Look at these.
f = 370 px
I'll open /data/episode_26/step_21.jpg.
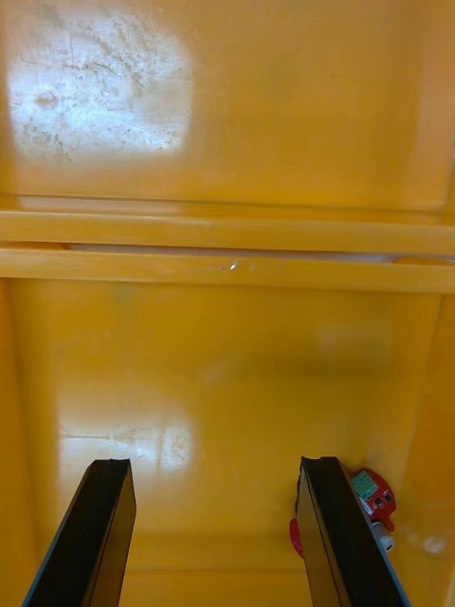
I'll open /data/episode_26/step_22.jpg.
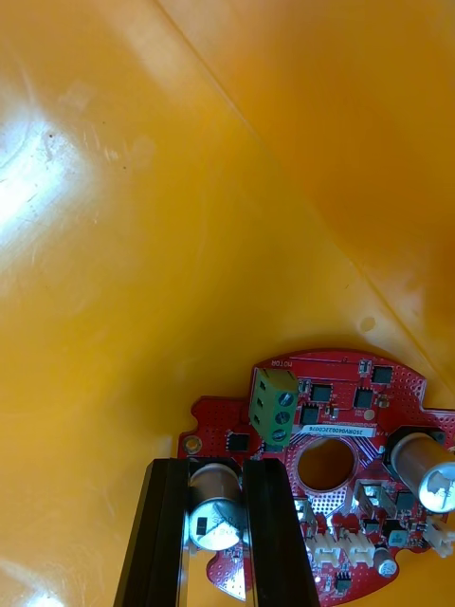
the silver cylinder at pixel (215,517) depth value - 9.1 centimetres
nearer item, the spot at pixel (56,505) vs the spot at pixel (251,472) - the spot at pixel (251,472)
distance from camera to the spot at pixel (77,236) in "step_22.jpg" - 9.2 centimetres
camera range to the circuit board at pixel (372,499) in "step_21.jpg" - 29.7 centimetres
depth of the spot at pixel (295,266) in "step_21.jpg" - 18.5 centimetres
